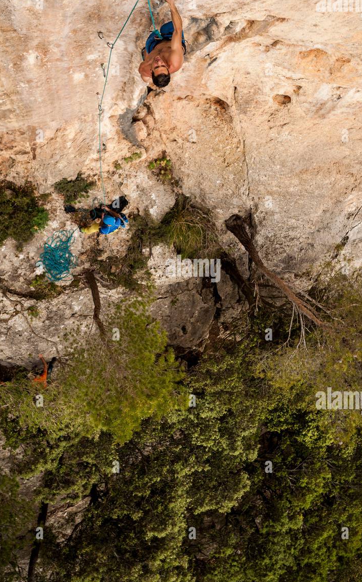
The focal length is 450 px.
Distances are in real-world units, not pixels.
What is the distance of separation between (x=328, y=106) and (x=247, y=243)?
422 centimetres

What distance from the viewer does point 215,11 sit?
298 inches

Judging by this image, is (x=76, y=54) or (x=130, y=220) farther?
(x=130, y=220)

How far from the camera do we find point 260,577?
12946 mm

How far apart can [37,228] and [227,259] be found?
536cm

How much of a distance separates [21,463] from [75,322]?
4.27 meters

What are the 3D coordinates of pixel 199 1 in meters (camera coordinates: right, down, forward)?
(0.31, -4.70, 7.35)

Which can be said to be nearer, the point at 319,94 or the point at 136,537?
the point at 319,94

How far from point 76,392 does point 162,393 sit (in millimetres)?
2278

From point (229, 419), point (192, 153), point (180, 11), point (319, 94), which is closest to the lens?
point (180, 11)

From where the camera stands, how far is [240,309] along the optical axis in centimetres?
1413

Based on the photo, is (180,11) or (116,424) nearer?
(180,11)

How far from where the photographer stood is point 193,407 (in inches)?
517

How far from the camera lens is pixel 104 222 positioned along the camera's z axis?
417 inches

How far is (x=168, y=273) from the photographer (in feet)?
40.7

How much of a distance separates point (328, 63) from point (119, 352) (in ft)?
26.6

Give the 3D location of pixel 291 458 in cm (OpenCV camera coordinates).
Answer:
(344, 518, 1389)

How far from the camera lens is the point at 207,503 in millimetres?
12589

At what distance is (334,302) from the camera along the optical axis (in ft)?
43.2

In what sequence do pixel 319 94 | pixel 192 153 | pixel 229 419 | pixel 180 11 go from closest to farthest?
pixel 180 11
pixel 319 94
pixel 192 153
pixel 229 419

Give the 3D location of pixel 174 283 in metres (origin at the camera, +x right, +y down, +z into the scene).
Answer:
(-0.17, -0.22, 12.84)

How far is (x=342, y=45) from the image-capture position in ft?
25.8

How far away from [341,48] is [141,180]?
17.4 ft
